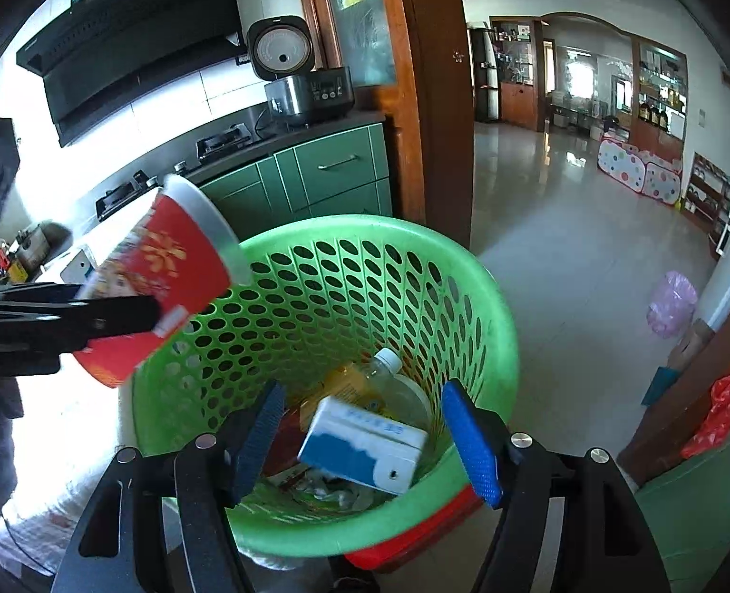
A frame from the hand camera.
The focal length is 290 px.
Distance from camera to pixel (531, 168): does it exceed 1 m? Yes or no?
Yes.
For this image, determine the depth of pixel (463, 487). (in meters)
0.10 m.
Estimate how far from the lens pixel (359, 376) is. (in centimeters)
27 cm.
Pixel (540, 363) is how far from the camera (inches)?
37 in.
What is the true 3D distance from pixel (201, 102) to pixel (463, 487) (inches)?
57 in.
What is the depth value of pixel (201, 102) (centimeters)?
91 cm.
